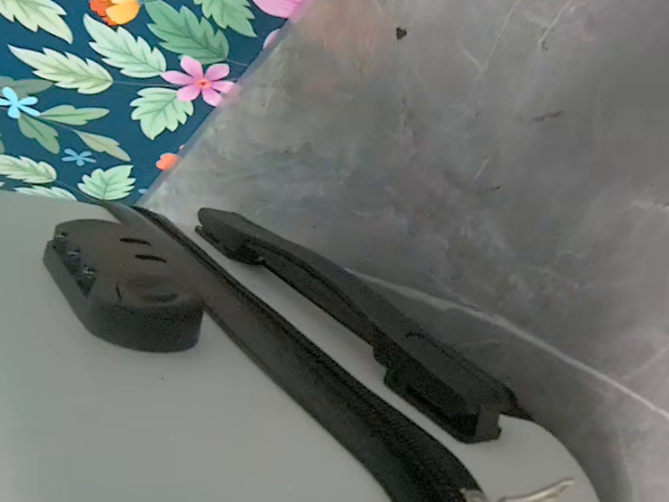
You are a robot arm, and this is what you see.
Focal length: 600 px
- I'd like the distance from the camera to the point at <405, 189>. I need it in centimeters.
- Roughly 34 cm from the viewpoint.
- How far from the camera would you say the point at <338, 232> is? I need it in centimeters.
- Its depth is about 39 cm.
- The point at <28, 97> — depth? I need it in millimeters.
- 599 mm from the camera.
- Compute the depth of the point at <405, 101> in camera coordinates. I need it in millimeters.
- I'd estimate 349 mm.
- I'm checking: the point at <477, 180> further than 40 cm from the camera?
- No
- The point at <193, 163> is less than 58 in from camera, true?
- Yes
